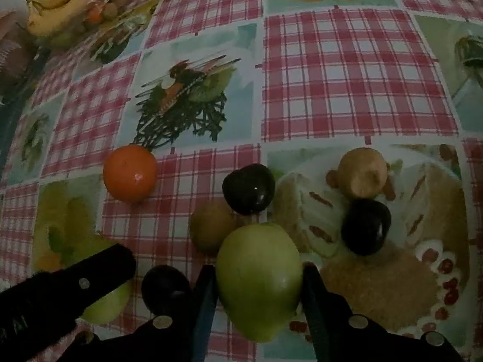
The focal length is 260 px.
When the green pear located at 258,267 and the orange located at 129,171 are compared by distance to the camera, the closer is the green pear.
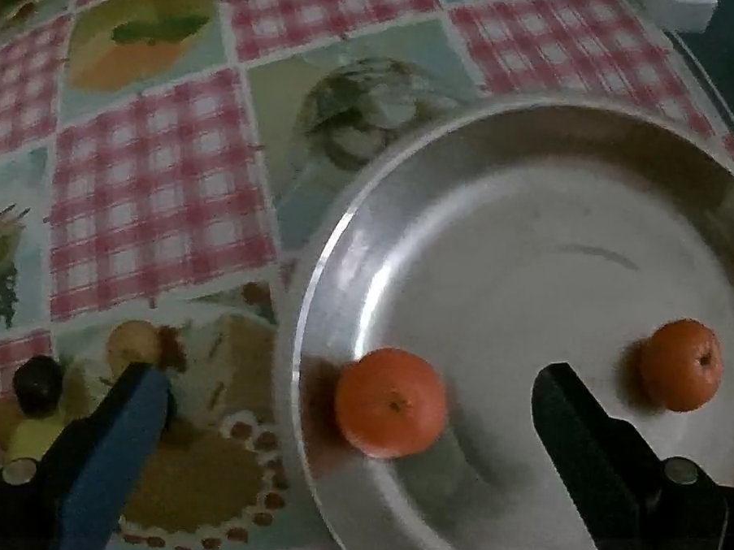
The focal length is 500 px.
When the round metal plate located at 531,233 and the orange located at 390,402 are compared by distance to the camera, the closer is the orange.
